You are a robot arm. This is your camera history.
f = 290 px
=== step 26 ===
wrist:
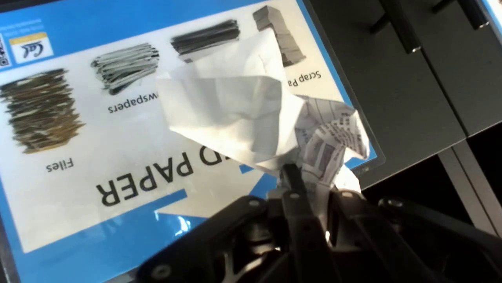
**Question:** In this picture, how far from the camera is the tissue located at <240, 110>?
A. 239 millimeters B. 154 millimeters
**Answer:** B

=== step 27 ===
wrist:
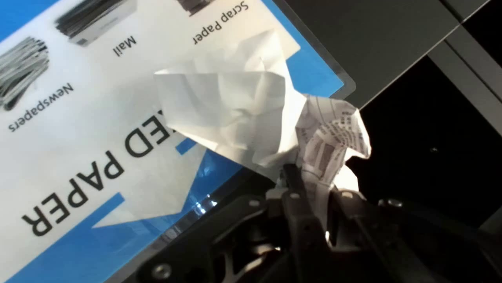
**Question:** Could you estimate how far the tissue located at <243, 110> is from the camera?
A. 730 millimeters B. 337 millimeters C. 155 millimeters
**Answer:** C

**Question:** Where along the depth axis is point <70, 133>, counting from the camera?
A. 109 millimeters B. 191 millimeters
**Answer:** B

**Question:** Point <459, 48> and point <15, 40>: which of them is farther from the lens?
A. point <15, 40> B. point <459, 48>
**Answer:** B

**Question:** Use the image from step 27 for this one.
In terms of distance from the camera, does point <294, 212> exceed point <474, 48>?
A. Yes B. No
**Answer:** B

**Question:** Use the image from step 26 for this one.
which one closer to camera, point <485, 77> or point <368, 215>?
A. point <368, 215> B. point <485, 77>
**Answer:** A

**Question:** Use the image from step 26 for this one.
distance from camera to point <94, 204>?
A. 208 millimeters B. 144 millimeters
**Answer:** A

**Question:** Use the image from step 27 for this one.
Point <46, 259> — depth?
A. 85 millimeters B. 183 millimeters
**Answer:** B

